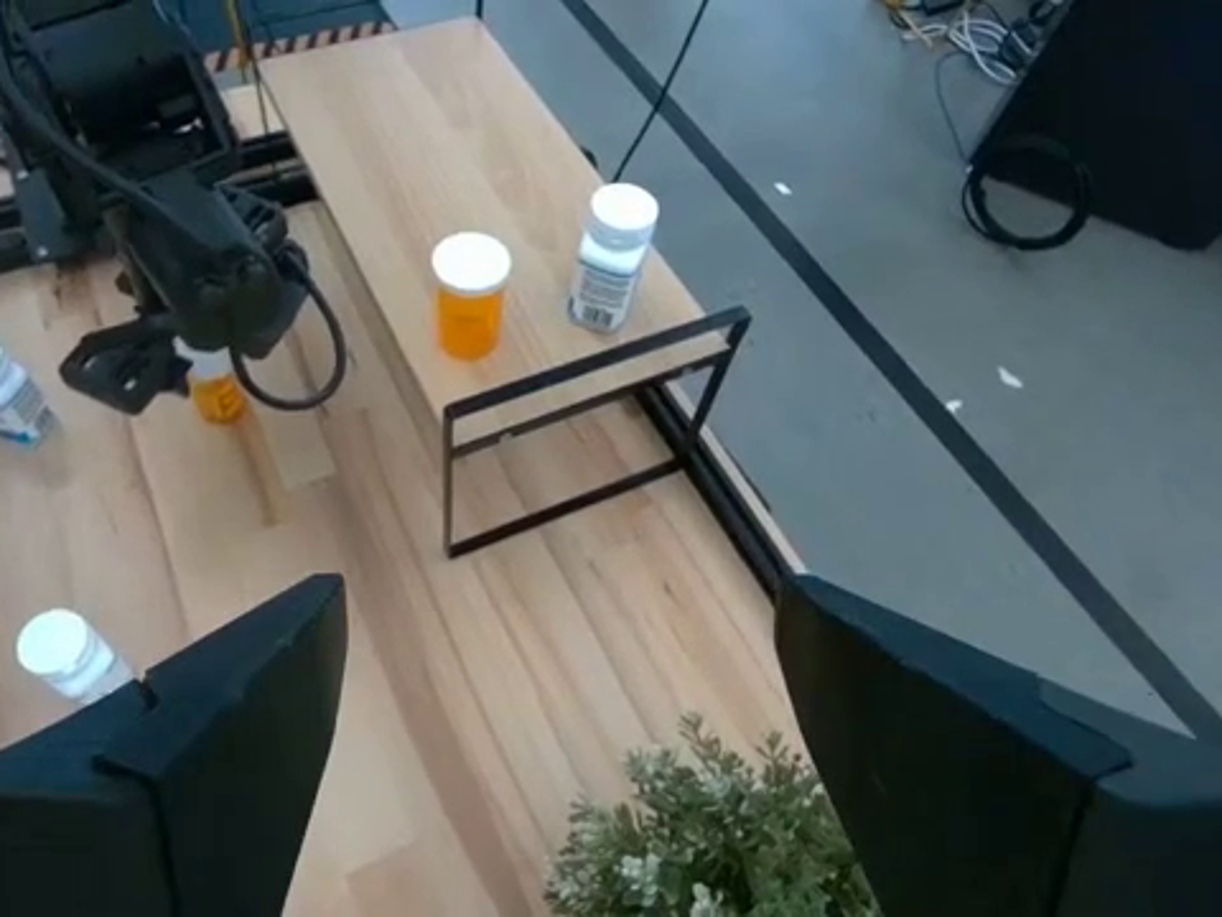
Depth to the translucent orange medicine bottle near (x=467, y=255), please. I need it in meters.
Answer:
0.475 meters.
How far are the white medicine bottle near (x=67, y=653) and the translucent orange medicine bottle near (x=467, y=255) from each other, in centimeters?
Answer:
32.2 centimeters.
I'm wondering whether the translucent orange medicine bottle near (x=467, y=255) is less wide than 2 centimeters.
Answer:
No.
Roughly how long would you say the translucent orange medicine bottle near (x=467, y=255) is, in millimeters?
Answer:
75 millimeters.
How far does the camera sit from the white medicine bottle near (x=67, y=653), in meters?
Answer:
0.471 meters.
